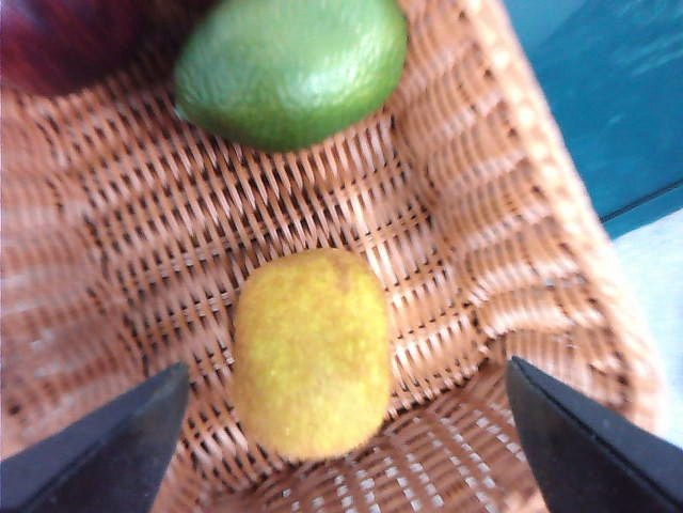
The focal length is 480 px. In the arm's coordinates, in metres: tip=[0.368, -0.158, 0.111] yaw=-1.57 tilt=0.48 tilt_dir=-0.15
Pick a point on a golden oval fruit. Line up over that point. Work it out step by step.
Golden oval fruit: at (312, 351)
Going straight down, the gripper lands at: (346, 363)
Gap right in the picture ≈ -0.011 m
Gap up in the picture ≈ 0.004 m
Picture right, in the arm's axes = (cos(yaw), sin(yaw)) = (cos(-1.57), sin(-1.57)) = (0.001, -1.000)
Picture up, in the arm's axes = (-sin(yaw), cos(yaw)) = (1.000, 0.001)
Move = gap right × picture right + gap up × picture up = -0.011 × (0.001, -1.000) + 0.004 × (1.000, 0.001) = (0.004, 0.011) m
Target = tip + move = (0.368, -0.158) + (0.004, 0.011) = (0.372, -0.147) m
Length of the move = √(0.004² + 0.011²) = 0.012 m
Lined up before the move (within 0.02 m)? 0.012 < 0.02, so yes
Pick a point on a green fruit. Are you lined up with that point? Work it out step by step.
Green fruit: at (290, 70)
Going straight down, the gripper lands at: (346, 363)
Gap right in the picture ≈ -0.017 m
Gap up in the picture ≈ 0.092 m
Picture right, in the arm's axes = (cos(yaw), sin(yaw)) = (cos(-1.57), sin(-1.57)) = (0.001, -1.000)
Picture up, in the arm's axes = (-sin(yaw), cos(yaw)) = (1.000, 0.001)
Move = gap right × picture right + gap up × picture up = -0.017 × (0.001, -1.000) + 0.092 × (1.000, 0.001) = (0.092, 0.017) m
Target = tip + move = (0.368, -0.158) + (0.092, 0.017) = (0.460, -0.141) m
Length of the move = √(0.092² + 0.017²) = 0.094 m
Lined up (within 0.02 m)? 0.094 ≥ 0.02, so no
